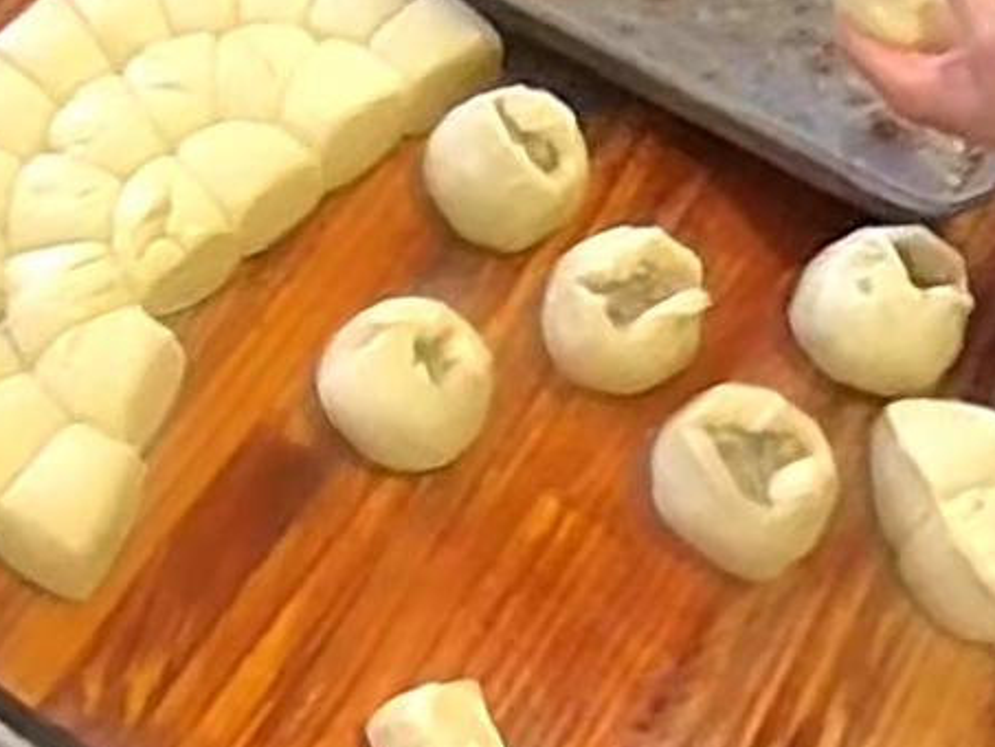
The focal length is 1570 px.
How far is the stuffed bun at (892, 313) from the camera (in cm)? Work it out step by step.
Opposite edges: (787, 311), (973, 311)
Physical size ~ 8.5 cm
Size in pixels = 973 - 787 = 186 px
Depth = focal length * physical size / size in pixels = 1570 * 8.5 / 186 = 71.7 cm
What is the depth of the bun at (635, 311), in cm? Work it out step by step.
Opposite edges: (625, 225), (625, 398)
Physical size ~ 7.8 cm
Size in pixels = 398 - 225 = 173 px
Depth = focal length * physical size / size in pixels = 1570 * 7.8 / 173 = 70.8 cm
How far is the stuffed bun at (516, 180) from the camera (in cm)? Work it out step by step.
Opposite edges: (506, 86), (506, 256)
Physical size ~ 8.0 cm
Size in pixels = 256 - 86 = 170 px
Depth = focal length * physical size / size in pixels = 1570 * 8.0 / 170 = 73.9 cm
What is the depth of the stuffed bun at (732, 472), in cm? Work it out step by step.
Opposite edges: (746, 384), (746, 582)
Physical size ~ 8.6 cm
Size in pixels = 582 - 384 = 198 px
Depth = focal length * physical size / size in pixels = 1570 * 8.6 / 198 = 68.2 cm
